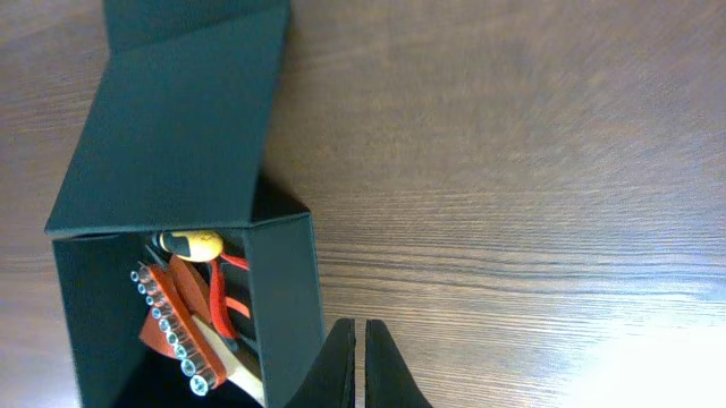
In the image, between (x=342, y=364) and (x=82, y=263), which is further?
(x=82, y=263)

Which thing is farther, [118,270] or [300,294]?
[118,270]

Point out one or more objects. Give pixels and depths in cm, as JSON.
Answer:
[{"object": "container wall", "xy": [285, 296], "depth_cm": 26.2}]

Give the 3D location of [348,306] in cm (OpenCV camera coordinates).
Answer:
(-0.9, 8.5, 29.9)

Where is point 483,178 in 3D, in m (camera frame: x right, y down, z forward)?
(0.085, -0.017, 0.253)

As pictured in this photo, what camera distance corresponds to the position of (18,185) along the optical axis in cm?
43.5

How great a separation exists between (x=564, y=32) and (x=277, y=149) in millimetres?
220

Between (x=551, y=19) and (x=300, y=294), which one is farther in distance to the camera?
(x=300, y=294)

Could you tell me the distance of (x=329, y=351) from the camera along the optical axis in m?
0.074

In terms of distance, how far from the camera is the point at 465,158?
0.838 ft

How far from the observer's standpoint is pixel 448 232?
0.265m

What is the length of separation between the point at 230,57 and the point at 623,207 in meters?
0.298

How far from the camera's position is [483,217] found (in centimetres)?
25.5

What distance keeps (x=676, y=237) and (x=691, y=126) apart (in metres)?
0.065

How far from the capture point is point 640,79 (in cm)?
21.6

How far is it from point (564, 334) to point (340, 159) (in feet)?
0.657

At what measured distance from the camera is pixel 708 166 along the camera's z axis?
0.210 m

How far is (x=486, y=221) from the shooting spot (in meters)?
0.255
